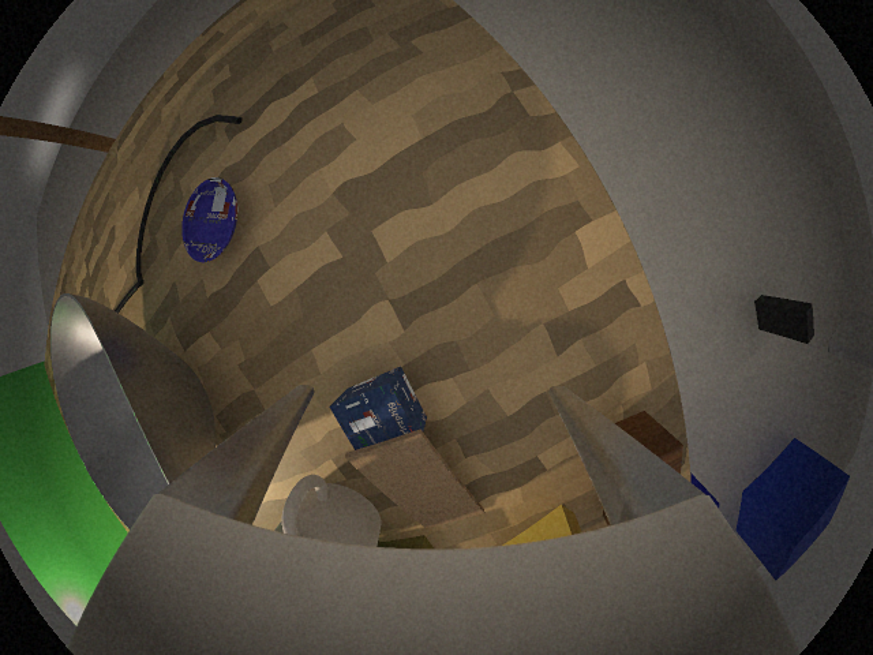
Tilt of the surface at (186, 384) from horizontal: 52 deg
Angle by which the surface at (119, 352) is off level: 73 deg
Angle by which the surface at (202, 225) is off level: 2 deg
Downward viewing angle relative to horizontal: 78 deg
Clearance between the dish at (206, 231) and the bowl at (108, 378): 7 centimeters
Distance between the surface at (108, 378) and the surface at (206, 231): 21 centimeters
